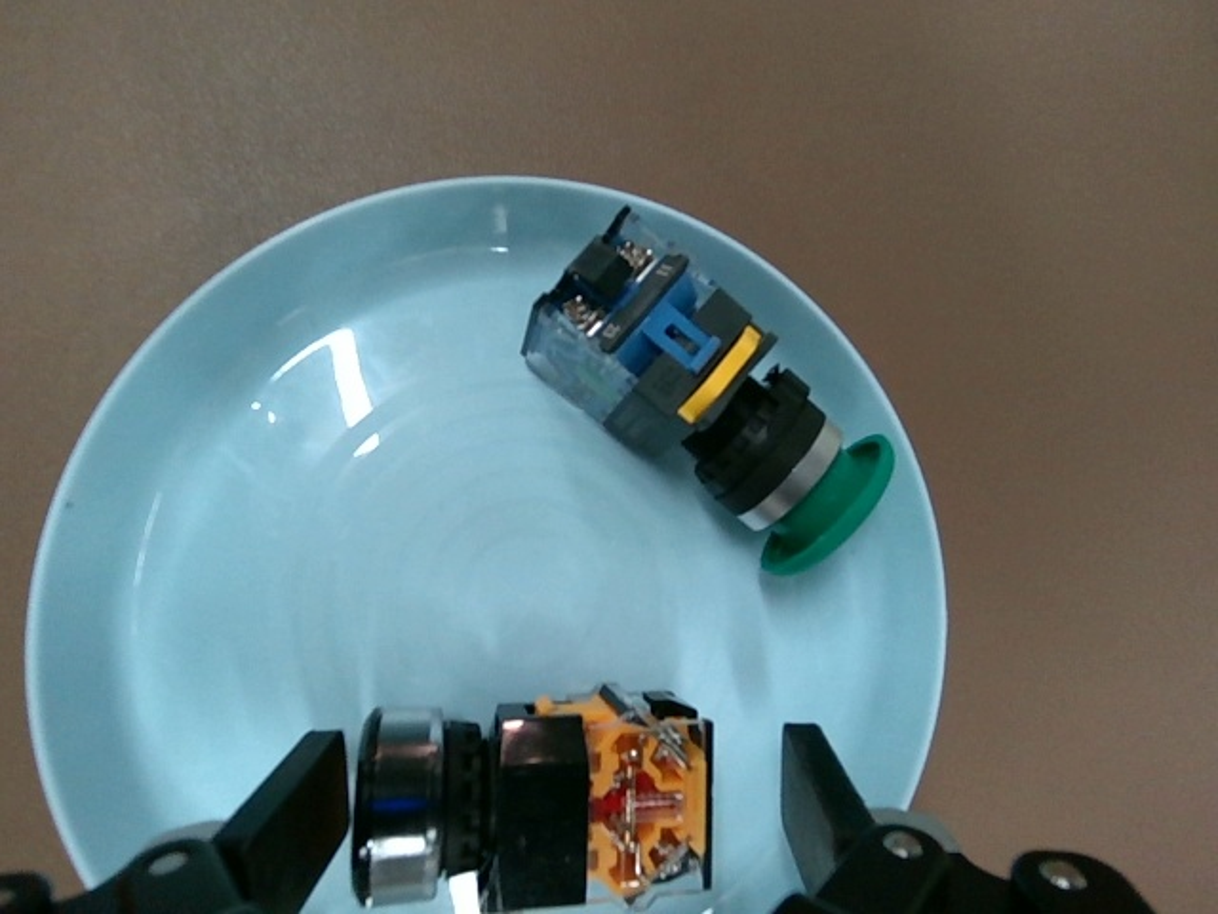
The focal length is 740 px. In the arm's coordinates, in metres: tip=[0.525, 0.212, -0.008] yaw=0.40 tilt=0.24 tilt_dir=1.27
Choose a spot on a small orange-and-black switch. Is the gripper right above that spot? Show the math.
Small orange-and-black switch: at (543, 806)
Where the gripper would land: (568, 744)
Error right in the image ~ -0.007 m
Error up in the image ~ -0.005 m
Image right, in the arm's axes = (cos(yaw), sin(yaw)) = (cos(0.40), sin(0.40)) = (0.921, 0.389)
Image up, in the arm's axes = (-sin(yaw), cos(yaw)) = (-0.389, 0.921)
Move = error right * image right + error up * image up = -0.007 * (0.921, 0.389) + (-0.005) * (-0.389, 0.921) = (-0.005, -0.007) m
Goal = tip + move = (0.525, 0.212) + (-0.005, -0.007) = (0.520, 0.205) m
Length of the move = sqrt((-0.005)**2 + (-0.007)**2) = 0.009 m
Lined up (within 0.02 m)? 0.009 < 0.02, so yes
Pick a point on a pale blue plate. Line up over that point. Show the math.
Pale blue plate: at (231, 553)
Where the gripper would land: (568, 744)
Error right in the image ~ -0.072 m
Error up in the image ~ 0.043 m
Image right, in the arm's axes = (cos(yaw), sin(yaw)) = (cos(0.40), sin(0.40)) = (0.921, 0.389)
Image up, in the arm's axes = (-sin(yaw), cos(yaw)) = (-0.389, 0.921)
Move = error right * image right + error up * image up = -0.072 * (0.921, 0.389) + 0.043 * (-0.389, 0.921) = (-0.083, 0.012) m
Goal = tip + move = (0.525, 0.212) + (-0.083, 0.012) = (0.442, 0.224) m
Length of the move = sqrt((-0.083)**2 + 0.012**2) = 0.084 m
Lined up to begin with (within 0.02 m)? 0.084 >= 0.02, so no
